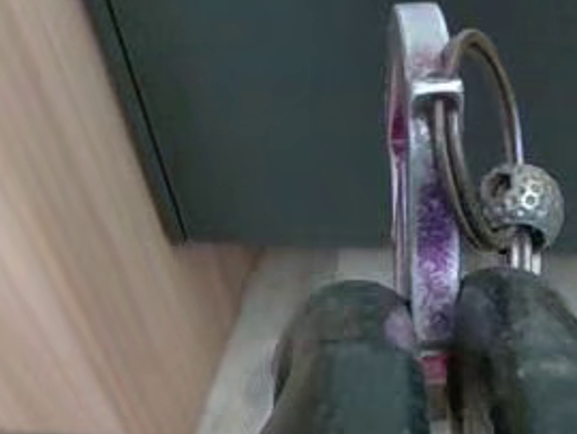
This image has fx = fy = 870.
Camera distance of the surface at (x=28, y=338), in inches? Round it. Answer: 31 inches
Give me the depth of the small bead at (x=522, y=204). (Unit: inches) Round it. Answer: 4 inches
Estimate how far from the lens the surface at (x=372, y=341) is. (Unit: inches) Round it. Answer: 3 inches
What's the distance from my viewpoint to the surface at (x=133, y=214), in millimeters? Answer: 833 millimeters
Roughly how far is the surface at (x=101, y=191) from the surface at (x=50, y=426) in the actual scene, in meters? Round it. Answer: 0.27 meters
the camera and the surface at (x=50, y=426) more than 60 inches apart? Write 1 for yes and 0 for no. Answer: 0
